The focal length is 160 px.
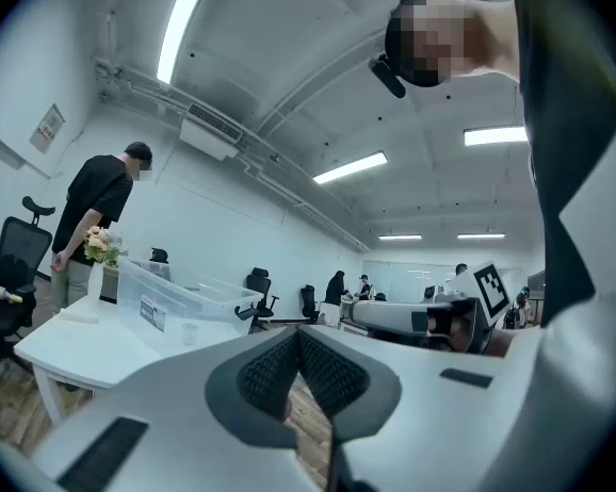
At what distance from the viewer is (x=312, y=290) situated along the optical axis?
433.9 centimetres

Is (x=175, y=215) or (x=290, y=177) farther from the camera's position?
(x=290, y=177)

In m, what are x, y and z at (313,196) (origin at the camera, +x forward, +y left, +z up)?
(3.941, -0.153, 1.239)

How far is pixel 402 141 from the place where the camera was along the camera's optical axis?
2.382m

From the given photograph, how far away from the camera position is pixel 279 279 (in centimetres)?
373.4

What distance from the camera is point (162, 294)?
1.392 ft

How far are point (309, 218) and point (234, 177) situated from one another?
2201mm

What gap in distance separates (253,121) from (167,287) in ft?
9.780

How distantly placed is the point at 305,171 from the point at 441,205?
3990mm

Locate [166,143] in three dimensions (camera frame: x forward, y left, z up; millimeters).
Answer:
(1937, 2421, 1810)

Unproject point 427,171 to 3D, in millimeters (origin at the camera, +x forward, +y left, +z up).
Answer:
(2889, -2590, 1581)

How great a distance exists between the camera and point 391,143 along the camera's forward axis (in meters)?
2.495

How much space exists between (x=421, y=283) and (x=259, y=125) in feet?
19.212

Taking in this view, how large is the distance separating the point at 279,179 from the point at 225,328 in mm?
3198

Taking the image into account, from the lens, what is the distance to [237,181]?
296.4 cm

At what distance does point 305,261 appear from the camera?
4307mm

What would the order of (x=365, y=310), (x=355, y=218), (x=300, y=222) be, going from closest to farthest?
(x=365, y=310) → (x=300, y=222) → (x=355, y=218)

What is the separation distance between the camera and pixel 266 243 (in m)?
3.500

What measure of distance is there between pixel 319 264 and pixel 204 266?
3.046m

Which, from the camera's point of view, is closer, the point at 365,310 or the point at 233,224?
the point at 365,310

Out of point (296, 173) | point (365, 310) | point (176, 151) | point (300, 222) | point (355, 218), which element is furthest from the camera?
point (355, 218)

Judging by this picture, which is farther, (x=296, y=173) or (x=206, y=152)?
(x=296, y=173)

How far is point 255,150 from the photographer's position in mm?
2616
